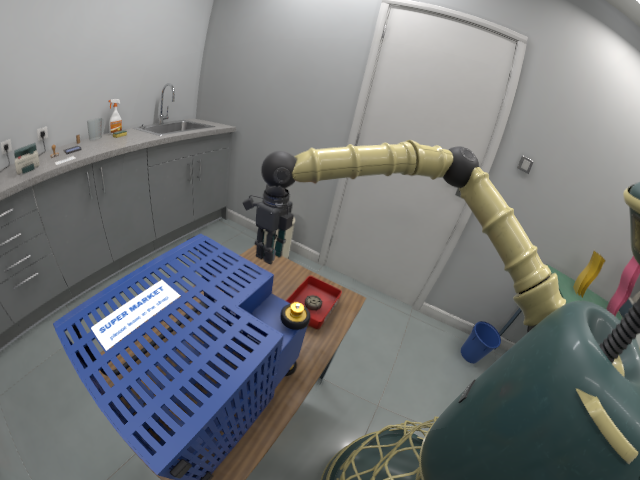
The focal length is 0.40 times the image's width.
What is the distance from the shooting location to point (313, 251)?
2.090 metres

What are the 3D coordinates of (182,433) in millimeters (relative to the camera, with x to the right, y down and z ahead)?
(-168, 236, 219)

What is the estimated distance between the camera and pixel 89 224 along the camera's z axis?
1120mm

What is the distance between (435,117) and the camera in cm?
128.2

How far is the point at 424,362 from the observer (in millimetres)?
1446

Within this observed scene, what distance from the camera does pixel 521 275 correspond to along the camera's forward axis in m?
0.475

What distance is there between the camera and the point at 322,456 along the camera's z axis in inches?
34.85

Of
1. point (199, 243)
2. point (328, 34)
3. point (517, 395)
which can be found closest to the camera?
point (517, 395)

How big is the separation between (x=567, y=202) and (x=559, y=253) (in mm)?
347

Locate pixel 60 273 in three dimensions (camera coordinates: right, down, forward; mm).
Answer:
(-1587, 205, 988)

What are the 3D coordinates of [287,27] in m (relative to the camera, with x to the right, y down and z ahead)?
(-0.234, -1.528, 1.396)

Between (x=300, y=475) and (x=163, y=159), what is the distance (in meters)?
1.986

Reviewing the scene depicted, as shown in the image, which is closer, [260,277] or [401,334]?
[260,277]

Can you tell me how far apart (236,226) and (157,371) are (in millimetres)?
2160

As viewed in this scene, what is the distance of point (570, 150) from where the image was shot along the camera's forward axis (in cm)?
92.4

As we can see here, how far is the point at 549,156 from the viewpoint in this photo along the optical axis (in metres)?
1.016

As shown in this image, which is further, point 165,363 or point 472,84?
point 472,84

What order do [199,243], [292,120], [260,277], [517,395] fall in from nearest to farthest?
1. [517,395]
2. [260,277]
3. [199,243]
4. [292,120]

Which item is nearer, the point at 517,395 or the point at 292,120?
the point at 517,395

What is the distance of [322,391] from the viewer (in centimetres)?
119.2

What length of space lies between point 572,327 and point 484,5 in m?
1.688

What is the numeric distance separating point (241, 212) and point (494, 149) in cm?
209.4

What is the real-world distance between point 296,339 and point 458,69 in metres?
1.560
